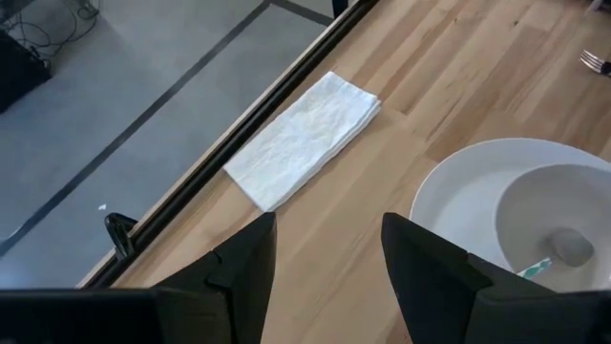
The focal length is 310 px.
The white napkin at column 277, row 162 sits 460 millimeters from the camera.
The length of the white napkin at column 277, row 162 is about 236 millimeters.
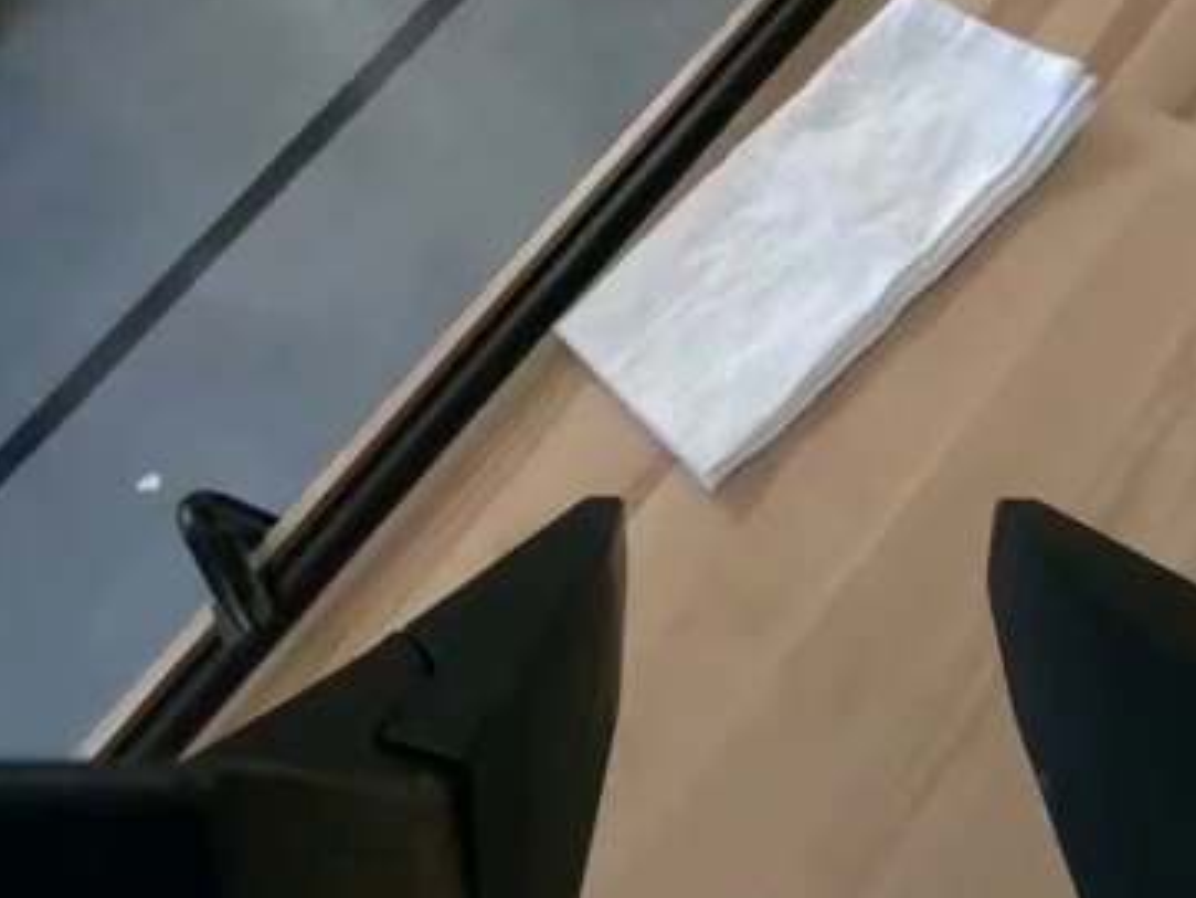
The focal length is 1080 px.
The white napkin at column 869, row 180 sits 474 millimeters from the camera.
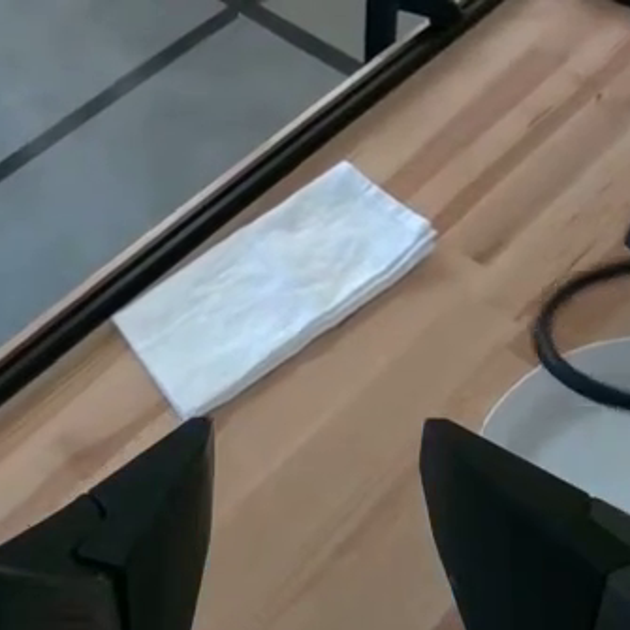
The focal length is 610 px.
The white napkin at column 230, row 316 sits 463 millimeters from the camera.
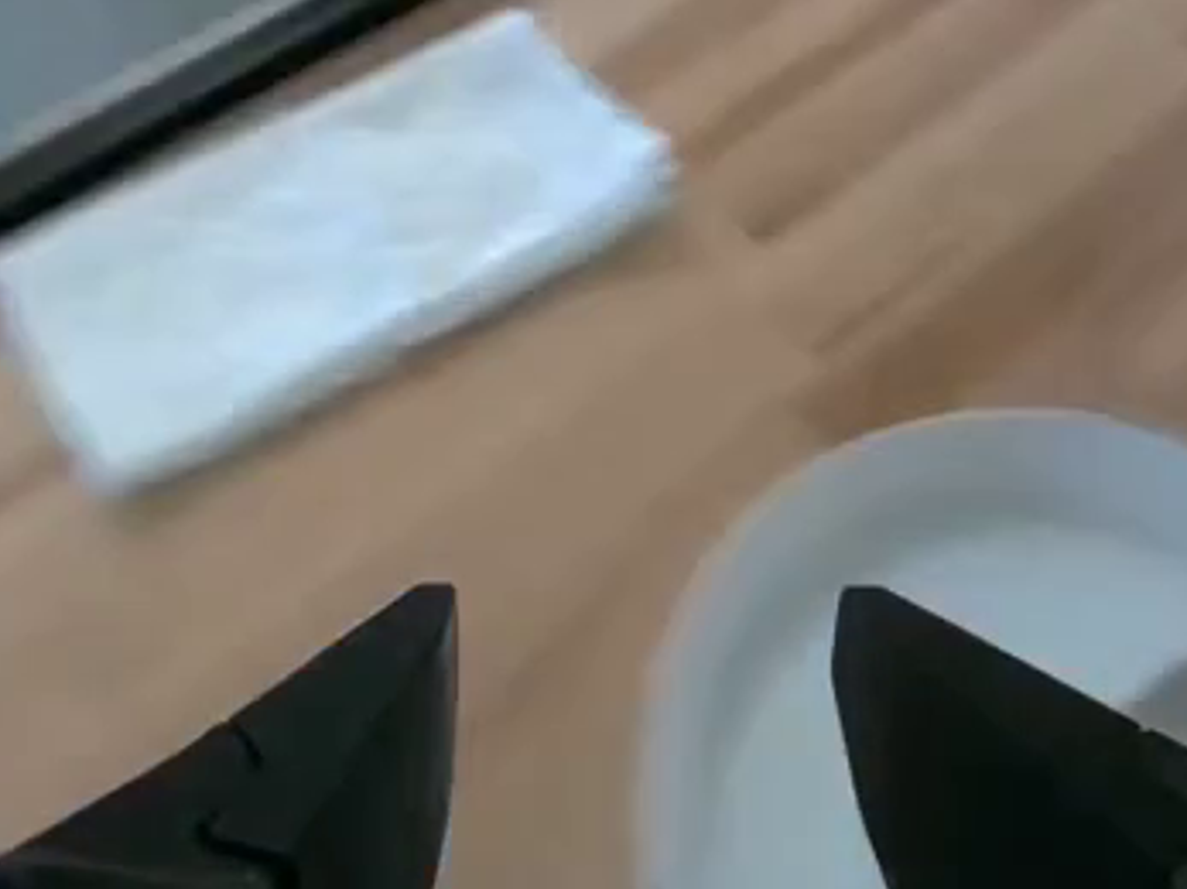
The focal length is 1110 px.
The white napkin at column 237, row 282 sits 398 millimeters from the camera.
